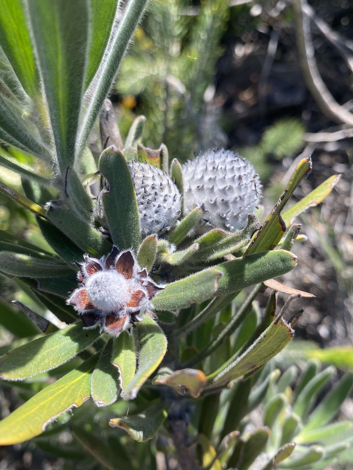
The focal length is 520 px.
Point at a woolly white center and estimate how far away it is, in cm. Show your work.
Location: (108, 290)
Endpoints: (85, 282), (129, 297)
Size in pixels = √((129 - 85)² + (297 - 282)²) = 46 px
Real size ≈ 1.4 cm
Distance from the camera = focal length × real size / size in pixels = 520 × 1.4 / 46 = 15.8 cm
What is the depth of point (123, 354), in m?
0.16
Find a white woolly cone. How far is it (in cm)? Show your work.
Location: (221, 189)
Endpoints: (200, 156), (243, 226)
Size in pixels = √((243 - 200)² + (226 - 156)²) = 82 px
Real size ≈ 3.2 cm
Distance from the camera = focal length × real size / size in pixels = 520 × 3.2 / 82 = 20.3 cm
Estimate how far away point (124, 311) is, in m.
0.16
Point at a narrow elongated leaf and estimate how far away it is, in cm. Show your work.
Location: (120, 200)
Endpoints: (110, 147), (128, 247)
Size in pixels = √((128 - 110)² + (247 - 147)²) = 102 px
Real size ≈ 3.2 cm
Distance from the camera = focal length × real size / size in pixels = 520 × 3.2 / 102 = 16.3 cm
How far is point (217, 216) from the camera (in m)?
0.20
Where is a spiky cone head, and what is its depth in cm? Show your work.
Location: (112, 292)
Endpoints: (80, 318), (144, 269)
Size in pixels = √((144 - 80)² + (318 - 269)²) = 81 px
Real size ≈ 2.5 cm
Distance from the camera = focal length × real size / size in pixels = 520 × 2.5 / 81 = 16.0 cm
